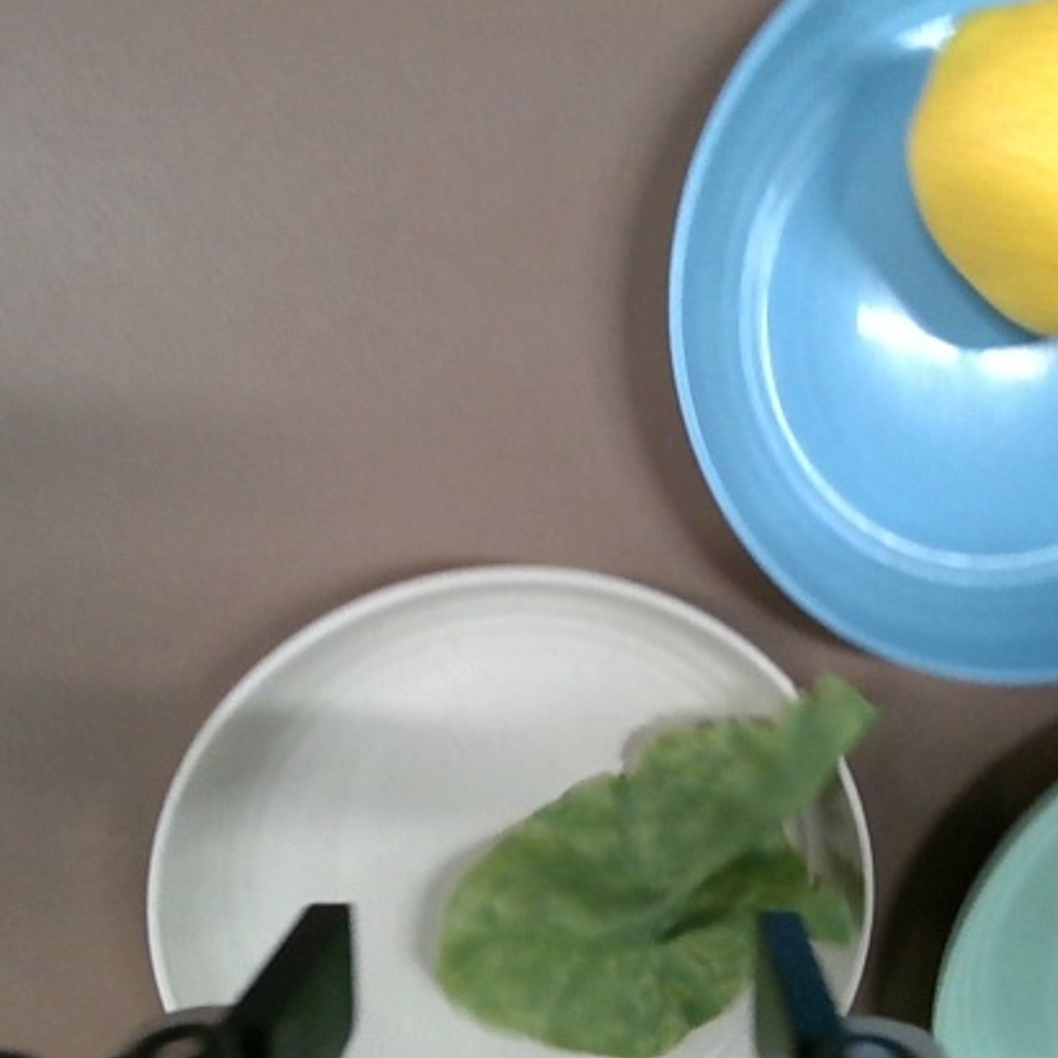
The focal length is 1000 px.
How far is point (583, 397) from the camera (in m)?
0.269
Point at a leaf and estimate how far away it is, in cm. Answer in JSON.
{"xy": [598, 928], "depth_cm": 28.7}
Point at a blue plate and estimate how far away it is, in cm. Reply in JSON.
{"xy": [994, 503], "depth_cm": 27.8}
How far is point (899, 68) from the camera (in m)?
0.250
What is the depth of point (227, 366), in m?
0.259
